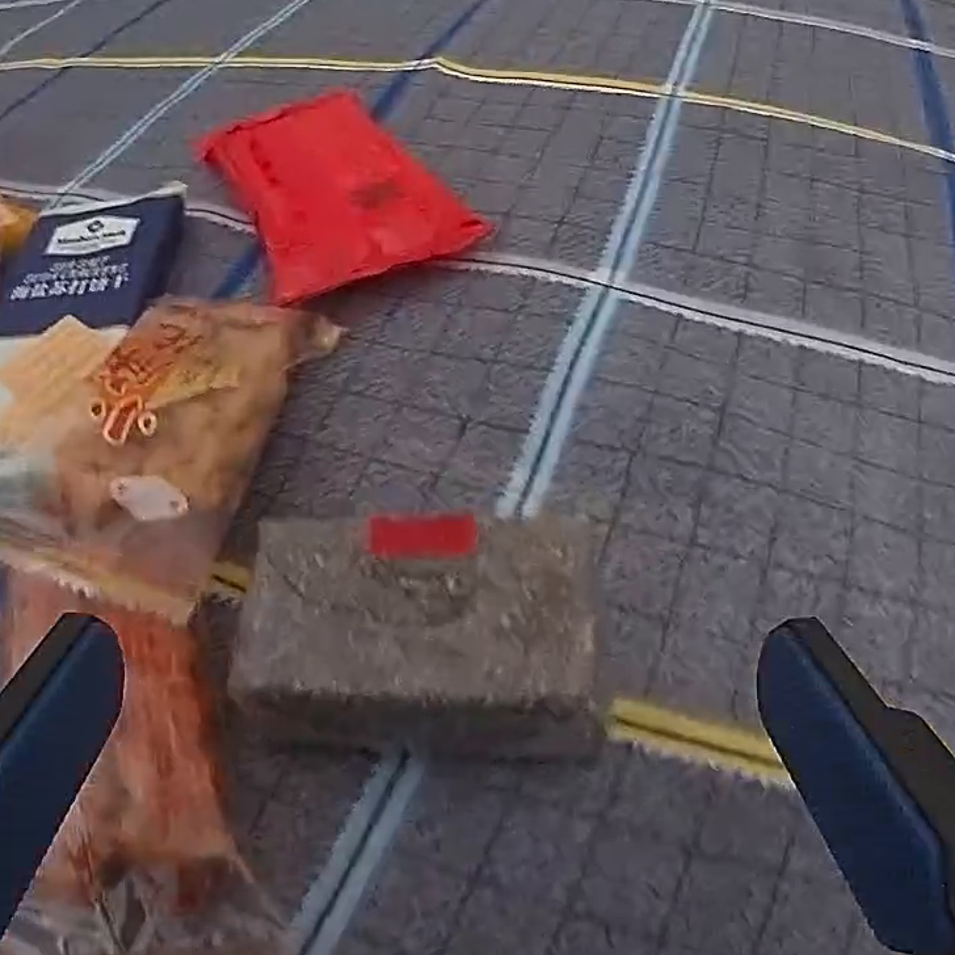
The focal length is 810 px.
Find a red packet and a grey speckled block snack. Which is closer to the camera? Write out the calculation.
Red packet: at (335, 192), depth ≈ 23.0 cm
Grey speckled block snack: at (450, 636), depth ≈ 12.1 cm
Compare the depths: 12.1 < 23.0
Answer: grey speckled block snack
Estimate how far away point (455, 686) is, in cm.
11.5
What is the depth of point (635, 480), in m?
0.166
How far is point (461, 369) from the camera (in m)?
0.194
